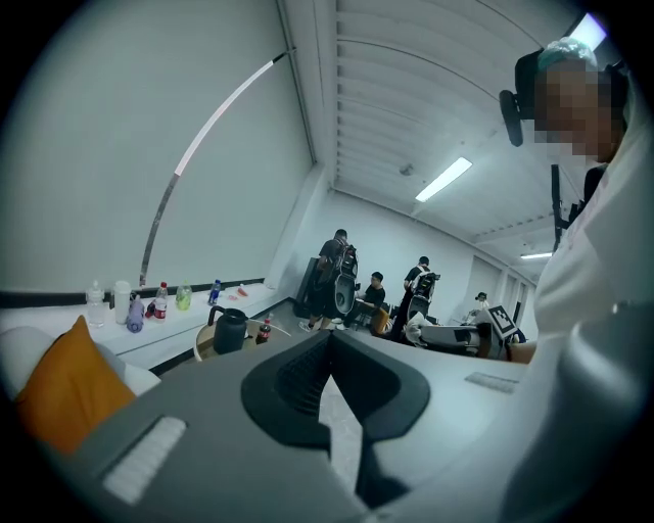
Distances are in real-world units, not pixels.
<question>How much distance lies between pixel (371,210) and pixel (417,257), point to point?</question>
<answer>Roughly 151.5cm</answer>
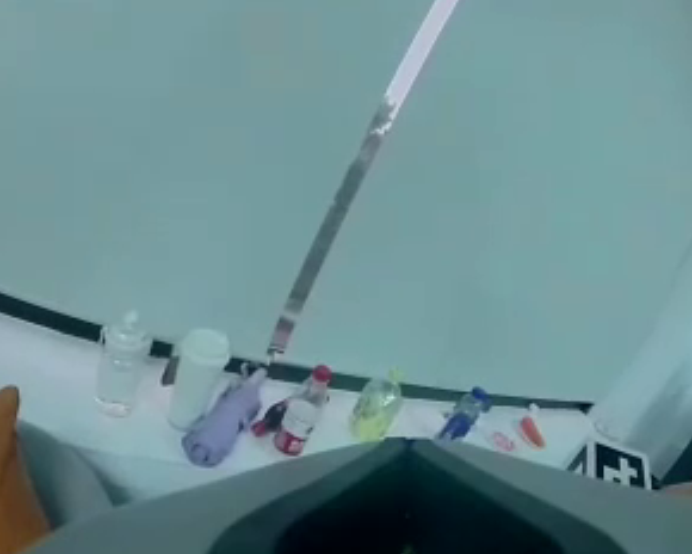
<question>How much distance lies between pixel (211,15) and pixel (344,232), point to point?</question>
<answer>Roughly 47.7cm</answer>
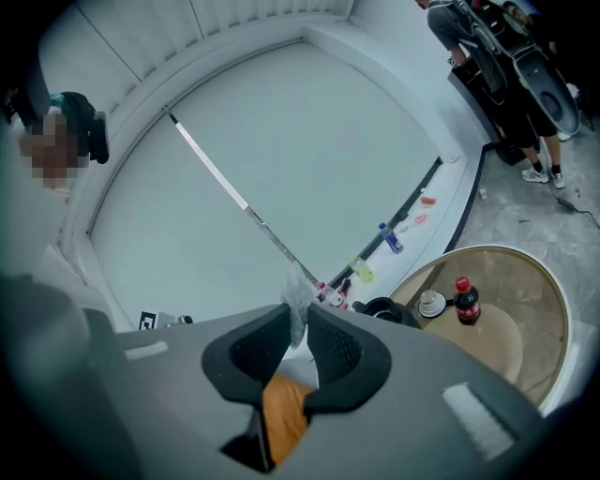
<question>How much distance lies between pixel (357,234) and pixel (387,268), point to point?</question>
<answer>Roughly 28.3cm</answer>
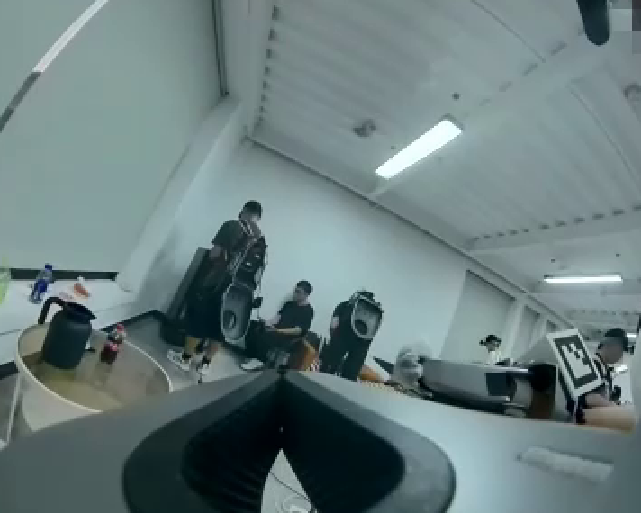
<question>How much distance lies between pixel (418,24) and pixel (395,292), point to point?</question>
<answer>Roughly 332.3cm</answer>
